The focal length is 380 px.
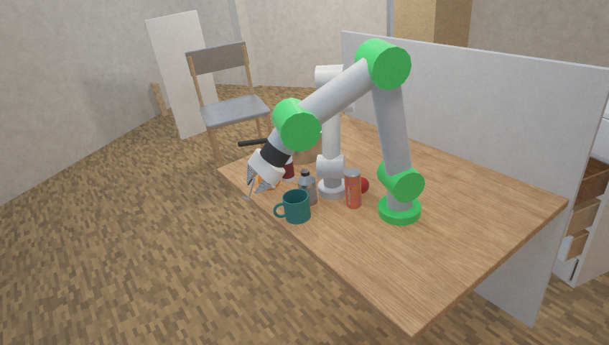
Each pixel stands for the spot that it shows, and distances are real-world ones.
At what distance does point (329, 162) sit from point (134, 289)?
1.304 meters

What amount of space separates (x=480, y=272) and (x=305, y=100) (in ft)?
2.040

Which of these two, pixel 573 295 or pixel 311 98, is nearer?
pixel 311 98

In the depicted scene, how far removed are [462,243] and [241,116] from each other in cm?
176.8

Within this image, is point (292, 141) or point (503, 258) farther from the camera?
point (503, 258)

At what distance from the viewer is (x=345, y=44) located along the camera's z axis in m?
1.712

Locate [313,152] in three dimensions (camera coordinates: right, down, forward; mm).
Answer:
(36, -82, 1505)

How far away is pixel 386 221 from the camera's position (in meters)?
1.157

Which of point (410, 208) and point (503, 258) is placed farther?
point (410, 208)

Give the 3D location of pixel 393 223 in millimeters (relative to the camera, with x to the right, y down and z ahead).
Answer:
(272, 154, 1142)

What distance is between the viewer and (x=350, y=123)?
5.945ft

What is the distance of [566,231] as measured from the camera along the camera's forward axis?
56.12 inches

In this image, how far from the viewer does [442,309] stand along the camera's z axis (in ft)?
2.889

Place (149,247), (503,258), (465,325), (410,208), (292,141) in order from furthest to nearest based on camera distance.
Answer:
(149,247)
(465,325)
(410,208)
(503,258)
(292,141)

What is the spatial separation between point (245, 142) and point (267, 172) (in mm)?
522

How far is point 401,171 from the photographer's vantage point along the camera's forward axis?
1.068 m

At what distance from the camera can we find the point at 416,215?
1133mm

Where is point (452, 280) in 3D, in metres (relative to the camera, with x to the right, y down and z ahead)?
(0.375, 0.273, 0.948)

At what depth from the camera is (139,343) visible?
162.5 cm

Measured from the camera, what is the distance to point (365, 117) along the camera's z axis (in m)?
1.796

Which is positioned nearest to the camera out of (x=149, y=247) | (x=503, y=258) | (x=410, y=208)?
(x=503, y=258)

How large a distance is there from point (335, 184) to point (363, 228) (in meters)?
0.199

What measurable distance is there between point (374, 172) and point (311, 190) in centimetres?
30.1
